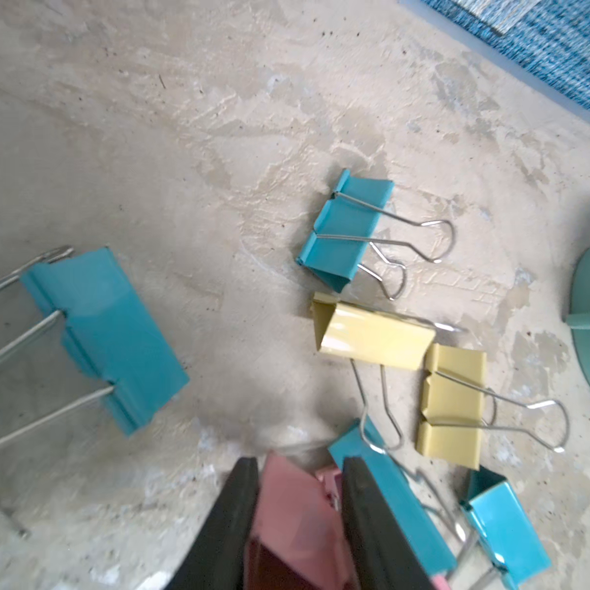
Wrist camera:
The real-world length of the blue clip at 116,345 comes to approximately 48 mm.
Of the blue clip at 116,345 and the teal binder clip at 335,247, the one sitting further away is the teal binder clip.
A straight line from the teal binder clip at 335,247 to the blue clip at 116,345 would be 87 mm long.
